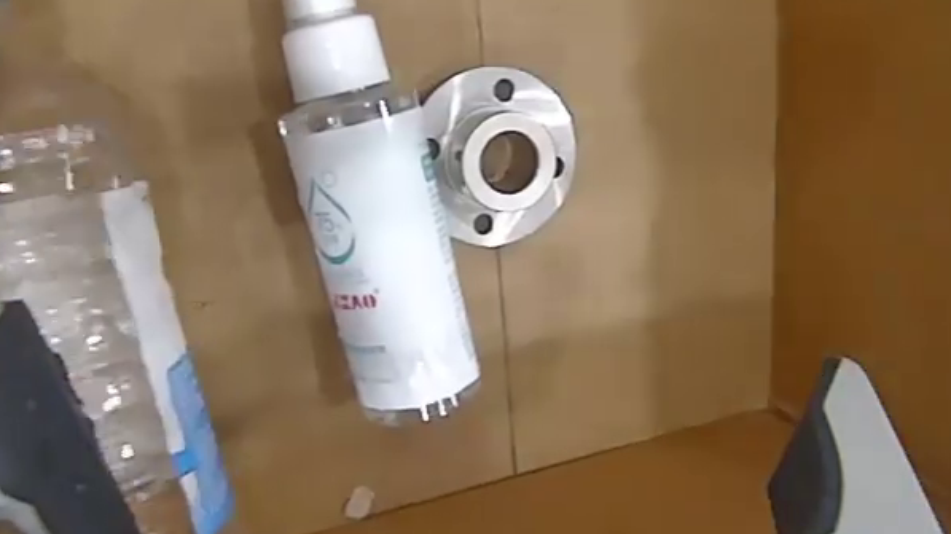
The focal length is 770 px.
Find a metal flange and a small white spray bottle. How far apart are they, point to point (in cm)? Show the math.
Metal flange: pixel (502, 158), depth ≈ 24.3 cm
Small white spray bottle: pixel (370, 215), depth ≈ 20.6 cm
Difference across the image ≈ 4.6 cm
Depth difference = 24.3 − 20.6 = 3.7 cm
Straight-line distance = √(difference across the image² + depth difference²) = √(4.6² + 3.7²) = 5.9 cm
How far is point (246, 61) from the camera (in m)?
0.220
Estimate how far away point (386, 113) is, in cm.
20.4
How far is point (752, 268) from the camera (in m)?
0.290
